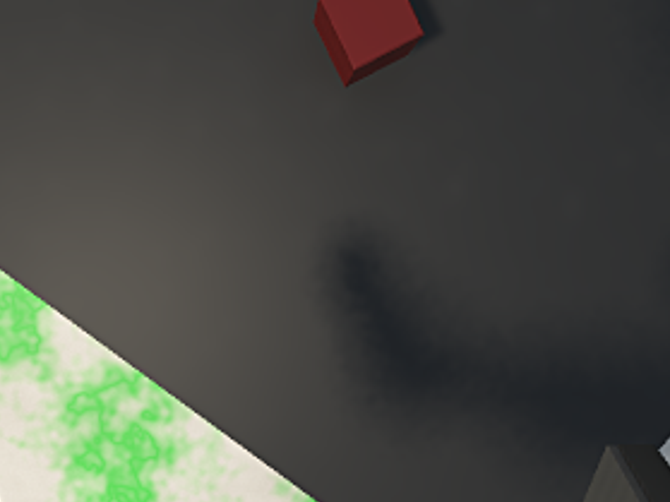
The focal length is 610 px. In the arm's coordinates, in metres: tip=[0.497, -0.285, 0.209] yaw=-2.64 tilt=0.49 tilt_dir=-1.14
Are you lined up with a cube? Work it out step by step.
Cube: pixel (366, 22)
Where the gripper would land: (275, 320)
Error right in the image ≈ 0.038 m
Error up in the image ≈ 0.134 m
Image right, in the arm's axes = (cos(yaw), sin(yaw)) = (cos(-2.64), sin(-2.64)) = (-0.877, -0.481)
Image up, in the arm's axes = (-sin(yaw), cos(yaw)) = (0.481, -0.877)
Move = error right × image right + error up × image up = 0.038 × (-0.877, -0.481) + 0.134 × (0.481, -0.877) = (0.031, -0.136) m
Target = tip + move = (0.497, -0.285) + (0.031, -0.136) = (0.528, -0.421) m
Distance to move = √(0.031² + (-0.136)²) = 0.139 m
Lined up (within 0.02 m)? 0.139 ≥ 0.02, so no
